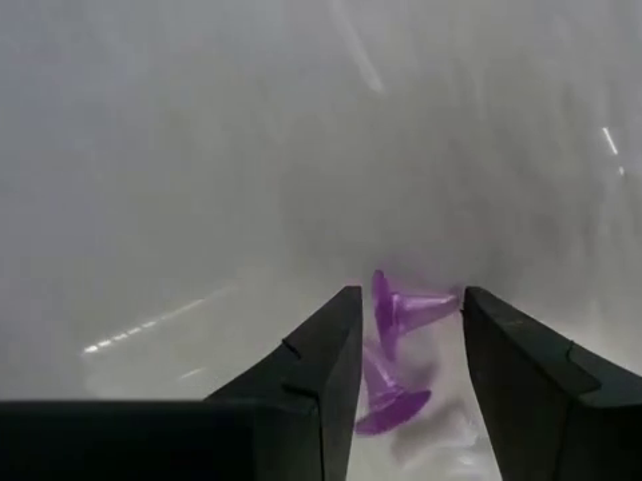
Input: For this image, determine the depth of the small purple trinket at (404, 310).
Options: 11 cm | 25 cm
Output: 11 cm
